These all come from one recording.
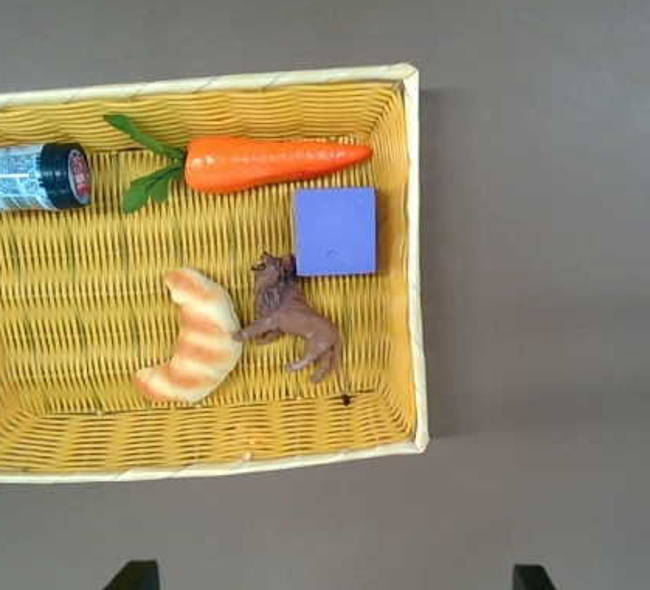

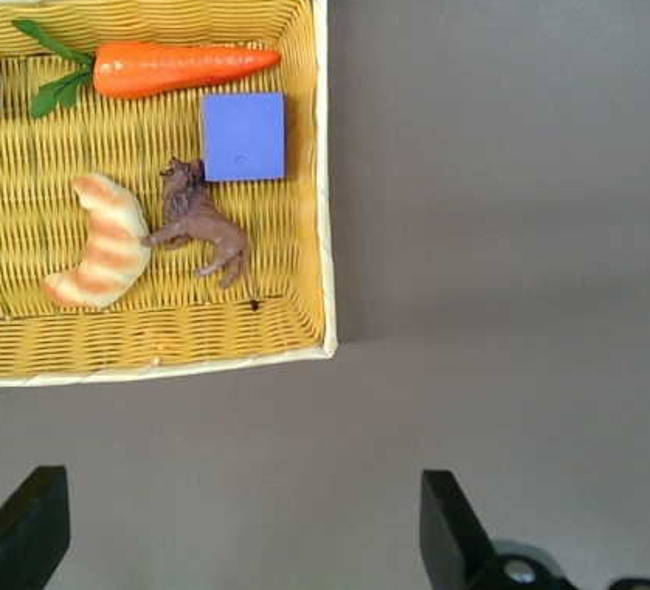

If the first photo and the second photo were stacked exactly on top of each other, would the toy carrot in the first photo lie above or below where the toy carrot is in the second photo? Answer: Below.
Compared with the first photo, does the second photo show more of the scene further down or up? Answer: Down.
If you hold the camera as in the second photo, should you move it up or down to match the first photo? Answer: Up.
